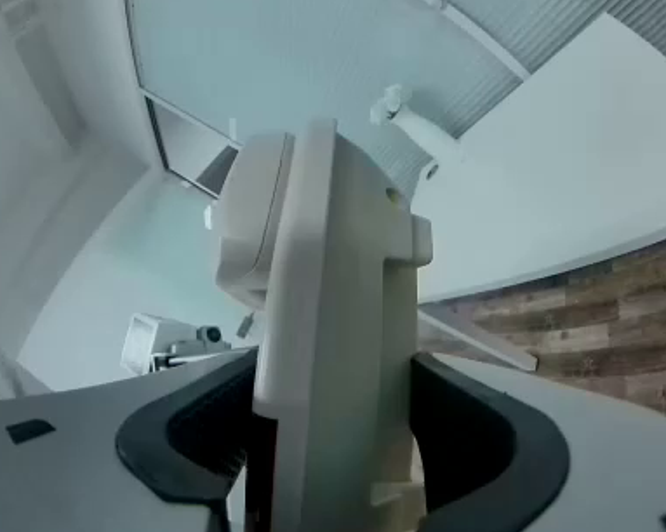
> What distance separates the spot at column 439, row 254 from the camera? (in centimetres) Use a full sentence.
The spot at column 439, row 254 appears at a camera distance of 61.6cm.
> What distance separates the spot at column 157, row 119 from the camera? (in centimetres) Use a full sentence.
The spot at column 157, row 119 appears at a camera distance of 141.7cm.
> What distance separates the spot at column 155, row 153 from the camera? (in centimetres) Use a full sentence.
The spot at column 155, row 153 appears at a camera distance of 170.1cm.
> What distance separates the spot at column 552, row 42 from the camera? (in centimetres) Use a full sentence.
The spot at column 552, row 42 appears at a camera distance of 41.8cm.
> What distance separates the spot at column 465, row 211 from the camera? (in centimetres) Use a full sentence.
The spot at column 465, row 211 appears at a camera distance of 58.6cm.
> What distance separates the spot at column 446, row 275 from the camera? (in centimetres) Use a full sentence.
The spot at column 446, row 275 appears at a camera distance of 54.6cm.
